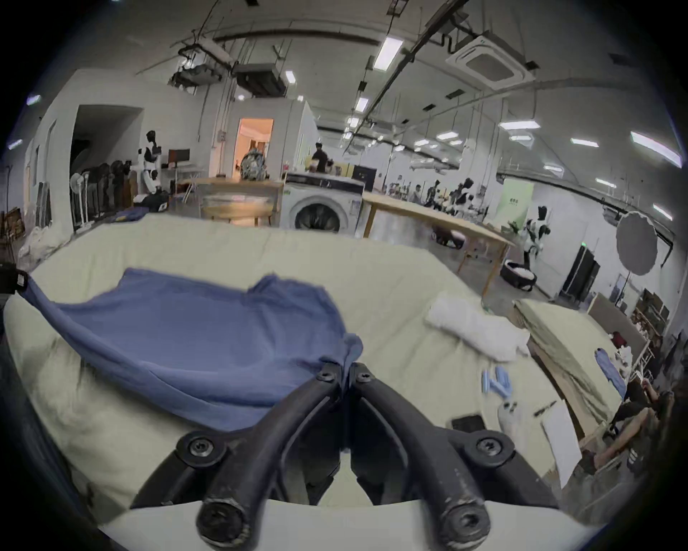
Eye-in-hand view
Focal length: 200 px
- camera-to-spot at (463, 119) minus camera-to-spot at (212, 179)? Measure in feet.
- 11.6 ft
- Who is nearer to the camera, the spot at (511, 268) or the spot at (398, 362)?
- the spot at (398, 362)
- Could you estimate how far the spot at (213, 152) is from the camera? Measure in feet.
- 14.4 ft
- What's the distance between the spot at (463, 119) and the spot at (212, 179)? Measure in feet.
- 26.0 ft
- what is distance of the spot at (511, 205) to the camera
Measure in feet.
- 11.7 ft
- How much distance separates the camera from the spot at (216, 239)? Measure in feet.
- 2.4 ft
